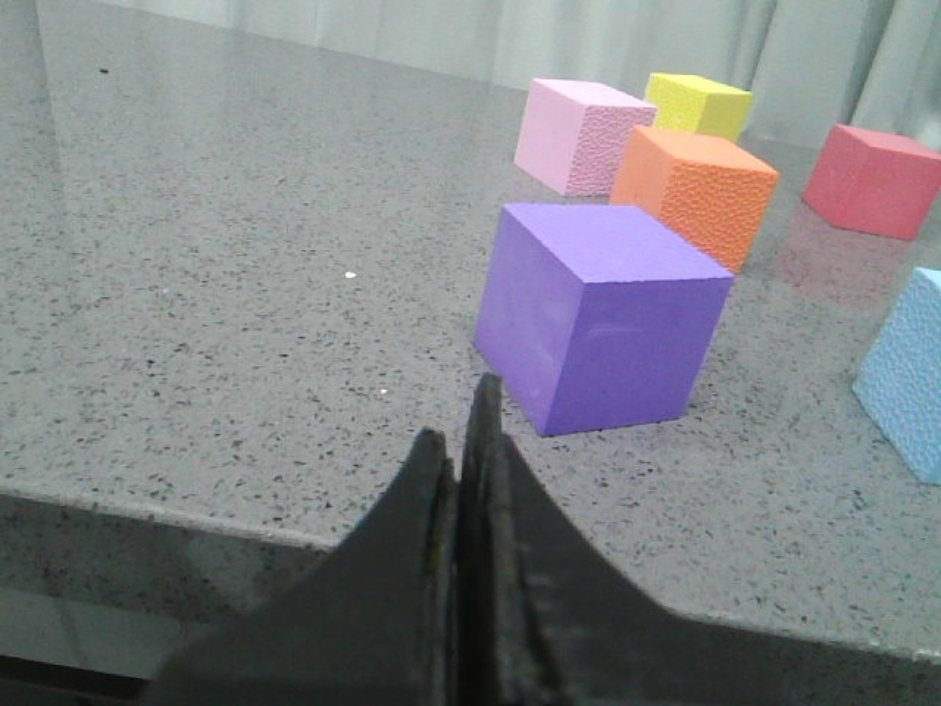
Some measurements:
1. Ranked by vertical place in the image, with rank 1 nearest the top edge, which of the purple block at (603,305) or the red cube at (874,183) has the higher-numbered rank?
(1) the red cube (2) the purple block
2
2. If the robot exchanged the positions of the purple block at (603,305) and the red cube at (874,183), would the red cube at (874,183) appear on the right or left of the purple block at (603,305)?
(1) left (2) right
1
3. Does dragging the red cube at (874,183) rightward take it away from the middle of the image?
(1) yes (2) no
1
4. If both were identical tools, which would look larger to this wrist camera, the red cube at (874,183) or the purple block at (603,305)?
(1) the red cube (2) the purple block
2
